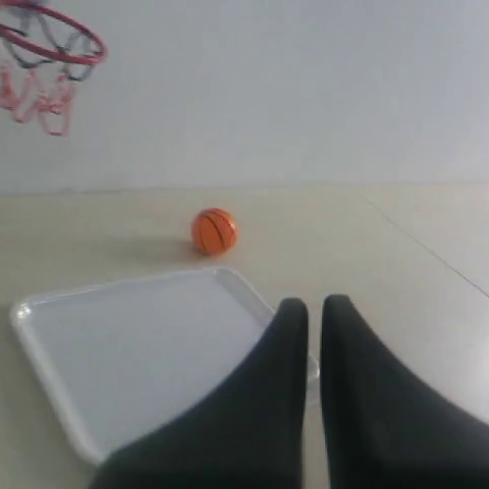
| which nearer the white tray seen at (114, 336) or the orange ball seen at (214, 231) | white tray |
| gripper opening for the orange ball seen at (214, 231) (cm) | 6 |
